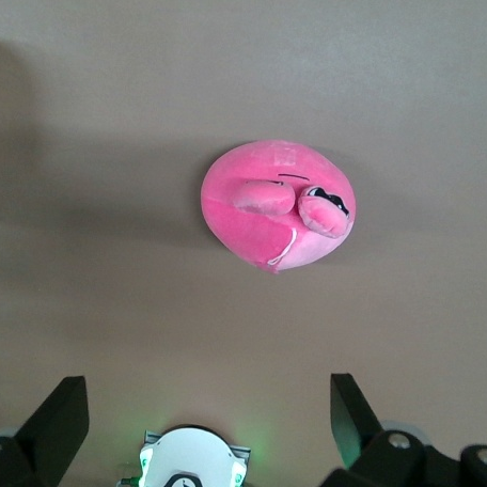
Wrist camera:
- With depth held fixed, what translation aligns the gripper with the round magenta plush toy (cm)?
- That's 5.1 centimeters to the right and 6.1 centimeters up.
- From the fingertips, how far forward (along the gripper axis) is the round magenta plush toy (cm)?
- Something like 23.0 centimeters.
